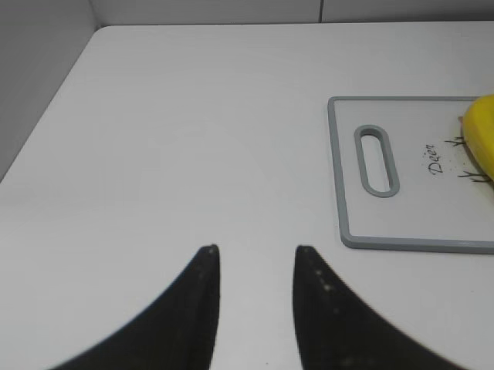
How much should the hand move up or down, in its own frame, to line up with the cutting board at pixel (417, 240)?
Down by 4.5 in.

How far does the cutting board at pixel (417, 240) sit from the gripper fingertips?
Approximately 11.5 in.

